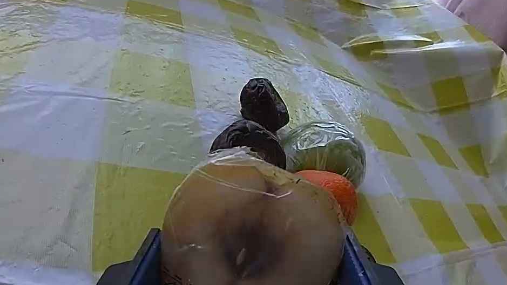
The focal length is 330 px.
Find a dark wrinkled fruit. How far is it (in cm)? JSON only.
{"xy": [264, 107], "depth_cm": 20.5}
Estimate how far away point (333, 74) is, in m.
0.382
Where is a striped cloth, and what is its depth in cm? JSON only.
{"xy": [45, 22], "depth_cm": 20.6}
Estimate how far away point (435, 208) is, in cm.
26.2
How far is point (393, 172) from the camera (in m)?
0.271
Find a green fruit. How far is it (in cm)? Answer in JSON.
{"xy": [326, 146], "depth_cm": 18.8}
